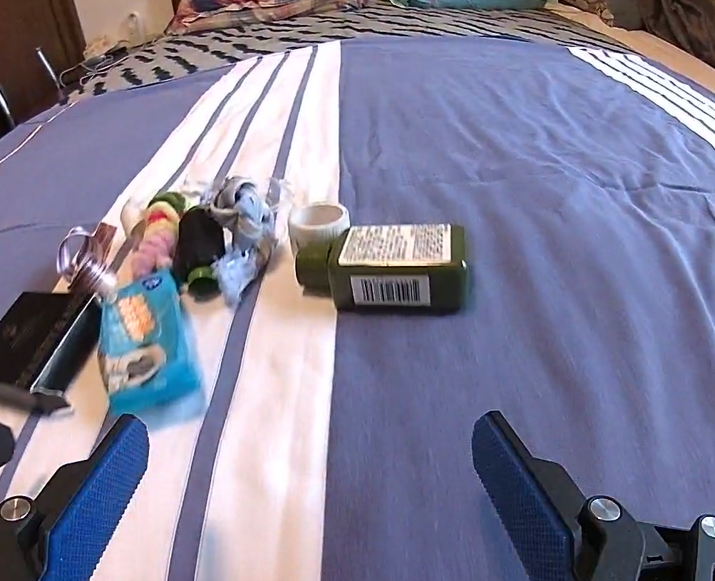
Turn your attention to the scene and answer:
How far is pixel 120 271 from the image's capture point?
256 millimetres

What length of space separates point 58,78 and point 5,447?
1.888 meters

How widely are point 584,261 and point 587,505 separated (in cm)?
17.1

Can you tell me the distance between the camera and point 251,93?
535 mm

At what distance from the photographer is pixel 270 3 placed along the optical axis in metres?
1.191

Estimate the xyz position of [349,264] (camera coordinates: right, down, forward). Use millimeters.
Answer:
(-3, -11, 194)

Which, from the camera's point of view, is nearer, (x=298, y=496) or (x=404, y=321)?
(x=298, y=496)

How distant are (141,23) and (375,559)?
213.7cm

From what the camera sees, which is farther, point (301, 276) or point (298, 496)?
point (301, 276)

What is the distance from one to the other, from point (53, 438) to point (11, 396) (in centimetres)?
3.9

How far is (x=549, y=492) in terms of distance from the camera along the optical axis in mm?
76

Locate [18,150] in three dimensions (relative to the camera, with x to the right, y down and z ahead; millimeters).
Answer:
(-564, -246, 552)

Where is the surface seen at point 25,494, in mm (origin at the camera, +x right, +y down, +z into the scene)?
(-144, 90, 136)

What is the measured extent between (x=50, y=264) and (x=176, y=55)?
981 millimetres

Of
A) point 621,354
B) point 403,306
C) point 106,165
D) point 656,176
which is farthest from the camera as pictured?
point 106,165

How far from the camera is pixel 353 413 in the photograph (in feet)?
0.530

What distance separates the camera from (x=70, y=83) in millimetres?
1353

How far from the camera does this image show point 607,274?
205mm

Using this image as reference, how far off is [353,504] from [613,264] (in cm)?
18.2

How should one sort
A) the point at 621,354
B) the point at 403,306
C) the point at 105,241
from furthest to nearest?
the point at 105,241, the point at 403,306, the point at 621,354

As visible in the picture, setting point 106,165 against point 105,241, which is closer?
point 105,241

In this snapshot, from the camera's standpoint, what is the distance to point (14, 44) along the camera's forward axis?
1108 mm

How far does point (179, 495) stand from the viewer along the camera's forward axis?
5.46 inches
